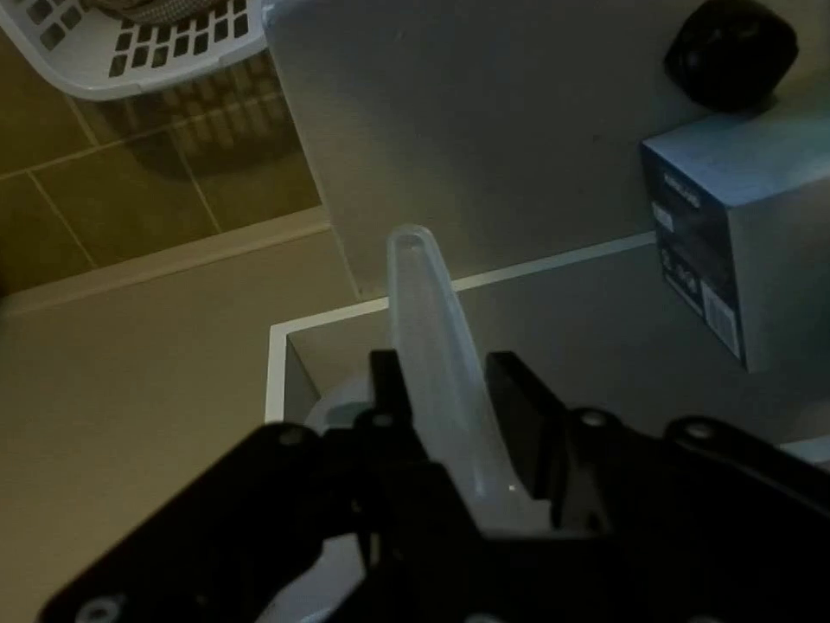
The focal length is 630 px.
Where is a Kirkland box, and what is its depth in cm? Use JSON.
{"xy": [762, 180], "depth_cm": 30.9}
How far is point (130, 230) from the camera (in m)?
1.361
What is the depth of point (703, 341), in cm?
48.6
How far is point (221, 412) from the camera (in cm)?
103.1
